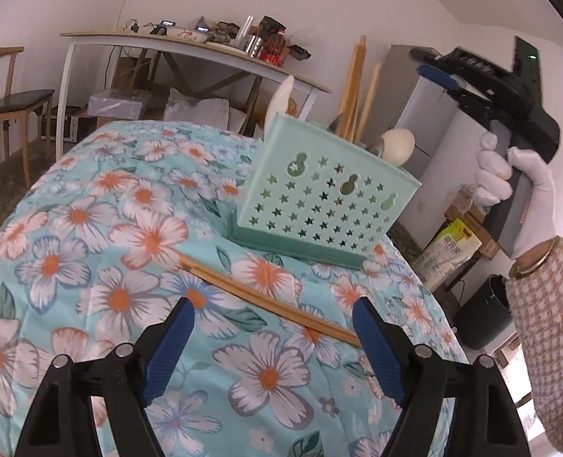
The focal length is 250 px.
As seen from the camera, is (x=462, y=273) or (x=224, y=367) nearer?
(x=224, y=367)

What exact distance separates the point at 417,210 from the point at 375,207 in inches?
86.22

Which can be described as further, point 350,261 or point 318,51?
point 318,51

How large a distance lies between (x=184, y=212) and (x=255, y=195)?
73 mm

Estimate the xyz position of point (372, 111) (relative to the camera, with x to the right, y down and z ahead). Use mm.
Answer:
(822, -1053, 1903)

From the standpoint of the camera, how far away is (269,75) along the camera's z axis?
0.80 m

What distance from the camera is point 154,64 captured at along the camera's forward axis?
1.43 metres

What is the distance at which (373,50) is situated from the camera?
5.703 ft

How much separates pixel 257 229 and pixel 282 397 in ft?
0.53

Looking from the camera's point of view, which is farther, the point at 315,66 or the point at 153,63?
the point at 315,66

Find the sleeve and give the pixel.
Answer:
(545, 330)

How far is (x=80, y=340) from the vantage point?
0.10 meters

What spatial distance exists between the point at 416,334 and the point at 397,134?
0.23 m

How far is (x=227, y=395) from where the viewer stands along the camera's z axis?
0.12 m

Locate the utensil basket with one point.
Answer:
(326, 195)

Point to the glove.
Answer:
(539,204)

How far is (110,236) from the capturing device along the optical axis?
163 mm

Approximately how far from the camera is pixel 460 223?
1294 millimetres

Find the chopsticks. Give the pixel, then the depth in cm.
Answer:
(269, 302), 19.4 cm

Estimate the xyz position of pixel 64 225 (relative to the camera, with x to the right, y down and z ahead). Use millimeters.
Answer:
(-175, -5, 140)

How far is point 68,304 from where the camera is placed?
10.8 cm

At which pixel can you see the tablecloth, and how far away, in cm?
(119, 250), 16.2 cm
